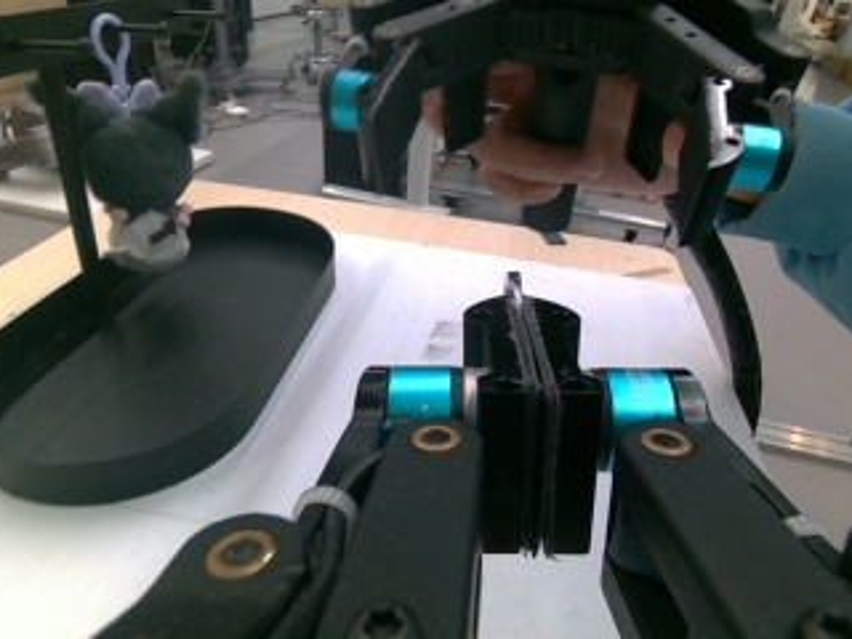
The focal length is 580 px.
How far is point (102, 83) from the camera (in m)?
0.35
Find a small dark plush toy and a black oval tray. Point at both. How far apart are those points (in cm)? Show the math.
Small dark plush toy: pixel (137, 134), depth ≈ 35.1 cm
Black oval tray: pixel (113, 392), depth ≈ 34.3 cm
Difference in the image plane ≈ 15.7 cm
Depth difference = 35.1 - 34.3 = 0.8 cm
Straight-line distance = sqrt(difference in the image plane^2 + depth difference^2) = sqrt(15.7^2 + 0.8^2) = 15.7 cm
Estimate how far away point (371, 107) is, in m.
0.15
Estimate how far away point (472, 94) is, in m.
0.20
